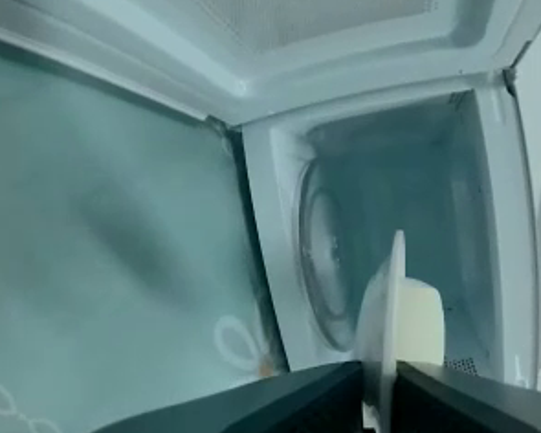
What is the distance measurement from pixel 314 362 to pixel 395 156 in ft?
1.105

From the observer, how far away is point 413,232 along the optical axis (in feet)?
1.390

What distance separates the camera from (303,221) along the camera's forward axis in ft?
0.923

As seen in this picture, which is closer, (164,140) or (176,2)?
(176,2)

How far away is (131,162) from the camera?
0.188m

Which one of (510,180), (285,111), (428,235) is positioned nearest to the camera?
(510,180)

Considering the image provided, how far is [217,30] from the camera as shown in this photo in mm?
151

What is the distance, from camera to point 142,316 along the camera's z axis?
0.574ft

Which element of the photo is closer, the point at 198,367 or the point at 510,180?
the point at 510,180

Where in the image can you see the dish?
(386, 312)

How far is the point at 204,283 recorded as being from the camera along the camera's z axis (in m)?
0.228

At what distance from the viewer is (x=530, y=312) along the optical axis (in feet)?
0.486

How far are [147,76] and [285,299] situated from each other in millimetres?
209

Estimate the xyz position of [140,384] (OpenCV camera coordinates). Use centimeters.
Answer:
(-8.6, 9.8, 16.0)

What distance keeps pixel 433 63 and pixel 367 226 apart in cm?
34.0

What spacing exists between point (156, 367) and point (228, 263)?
107mm

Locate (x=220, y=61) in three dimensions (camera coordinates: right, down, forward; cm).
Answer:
(-3.6, -9.7, 17.4)

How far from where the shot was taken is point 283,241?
10.18 inches
